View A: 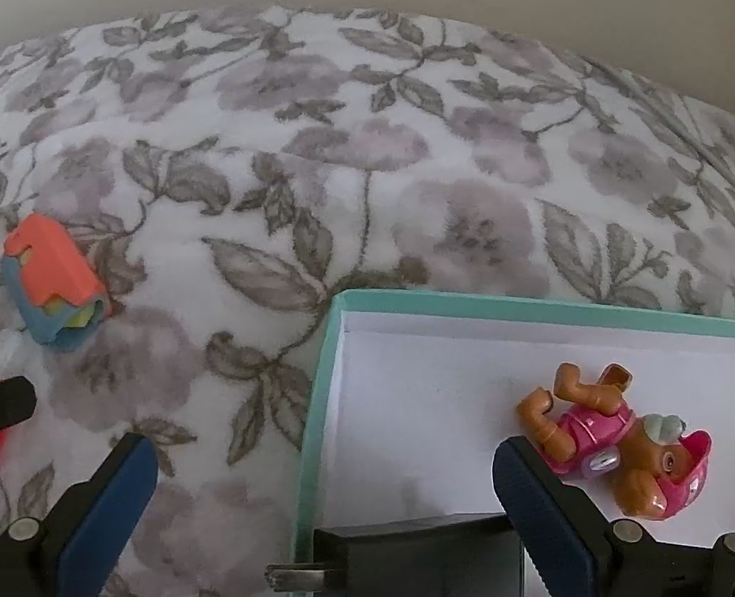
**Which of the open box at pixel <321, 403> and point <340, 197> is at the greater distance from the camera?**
Point <340, 197>

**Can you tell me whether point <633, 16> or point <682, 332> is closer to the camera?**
Point <682, 332>

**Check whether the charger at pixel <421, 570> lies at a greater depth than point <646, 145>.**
No

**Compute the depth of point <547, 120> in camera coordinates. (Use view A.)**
~232 mm

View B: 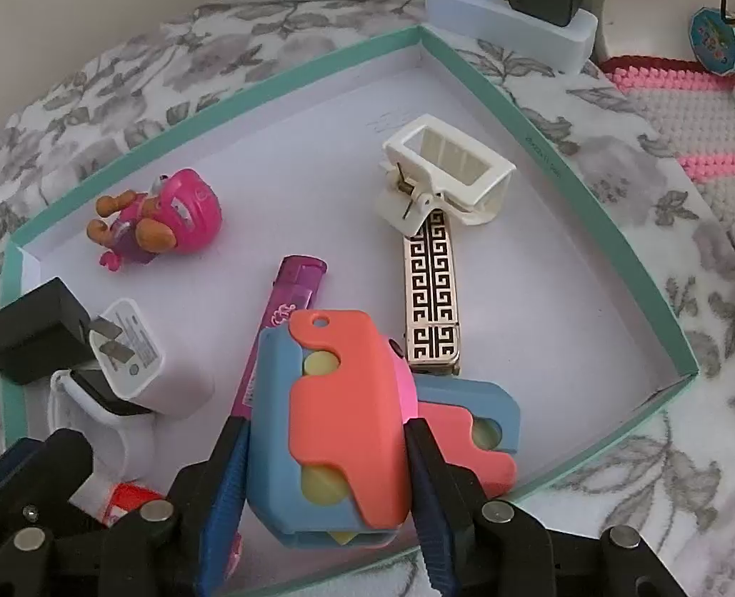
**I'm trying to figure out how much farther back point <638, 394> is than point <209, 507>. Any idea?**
~79 mm

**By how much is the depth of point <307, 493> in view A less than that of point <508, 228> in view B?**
73 mm

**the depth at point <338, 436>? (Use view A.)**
~150 mm

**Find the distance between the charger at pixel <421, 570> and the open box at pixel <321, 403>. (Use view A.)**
~59 mm

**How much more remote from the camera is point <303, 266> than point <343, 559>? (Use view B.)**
~40 mm

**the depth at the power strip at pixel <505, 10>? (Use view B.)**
~225 mm

